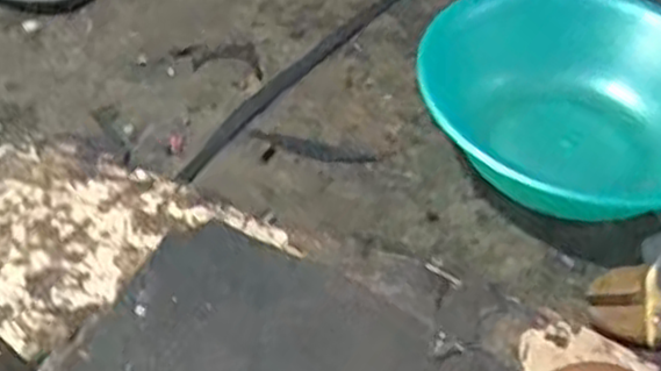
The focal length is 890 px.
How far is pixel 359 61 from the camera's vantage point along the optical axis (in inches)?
36.92

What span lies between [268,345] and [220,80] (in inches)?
12.42

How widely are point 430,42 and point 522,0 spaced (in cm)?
11.4

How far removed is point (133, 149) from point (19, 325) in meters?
0.212

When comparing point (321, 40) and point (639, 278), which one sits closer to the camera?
point (639, 278)

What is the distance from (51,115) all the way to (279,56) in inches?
9.20

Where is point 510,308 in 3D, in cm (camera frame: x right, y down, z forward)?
(14.5, 9.9, 71.8)

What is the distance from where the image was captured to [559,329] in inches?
28.14

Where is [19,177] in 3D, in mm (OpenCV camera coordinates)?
(-281, -7, 815)

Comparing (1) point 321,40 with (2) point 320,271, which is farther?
(1) point 321,40

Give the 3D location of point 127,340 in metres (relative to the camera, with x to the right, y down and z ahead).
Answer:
(-0.160, 0.122, 0.709)

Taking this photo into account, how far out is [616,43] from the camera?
90.1 cm

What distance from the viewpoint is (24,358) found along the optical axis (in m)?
0.695

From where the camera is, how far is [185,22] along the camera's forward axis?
949 millimetres

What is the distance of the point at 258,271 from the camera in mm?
755

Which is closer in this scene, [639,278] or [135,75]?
[639,278]

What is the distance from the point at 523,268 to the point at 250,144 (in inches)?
11.30

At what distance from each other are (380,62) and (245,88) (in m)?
0.145

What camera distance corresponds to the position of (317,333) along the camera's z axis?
2.336 feet

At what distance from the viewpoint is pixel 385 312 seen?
72.0 centimetres

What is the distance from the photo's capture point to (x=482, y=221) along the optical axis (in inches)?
32.42
